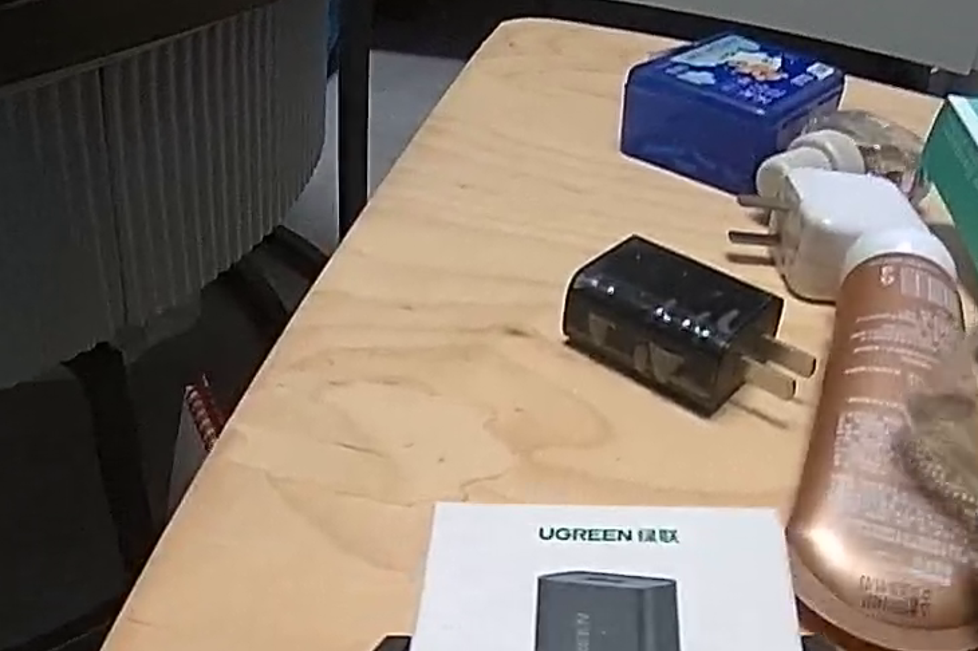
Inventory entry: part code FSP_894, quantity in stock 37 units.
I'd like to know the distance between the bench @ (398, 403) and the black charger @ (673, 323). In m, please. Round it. about 0.06 m
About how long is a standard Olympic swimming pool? 50 metres
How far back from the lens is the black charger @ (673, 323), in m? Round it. about 0.22 m
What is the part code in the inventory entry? FSP_894
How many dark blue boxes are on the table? Just one.
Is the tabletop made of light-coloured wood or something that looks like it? Yes, the tabletop has a light wood look.
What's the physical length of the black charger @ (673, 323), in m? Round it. about 0.06 m
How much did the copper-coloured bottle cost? I can't tell its price from the photo.
